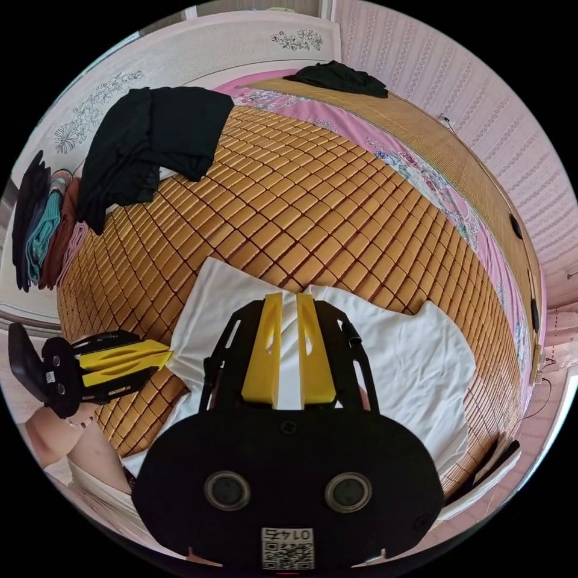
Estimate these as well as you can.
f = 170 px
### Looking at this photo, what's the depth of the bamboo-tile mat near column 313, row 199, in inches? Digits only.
8.9

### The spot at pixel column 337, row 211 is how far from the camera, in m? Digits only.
0.225

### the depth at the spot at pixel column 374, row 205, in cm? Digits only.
23.1

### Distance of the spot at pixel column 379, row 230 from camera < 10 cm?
No.

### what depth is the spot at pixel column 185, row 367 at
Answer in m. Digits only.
0.178

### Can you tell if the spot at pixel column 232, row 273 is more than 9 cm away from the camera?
Yes.

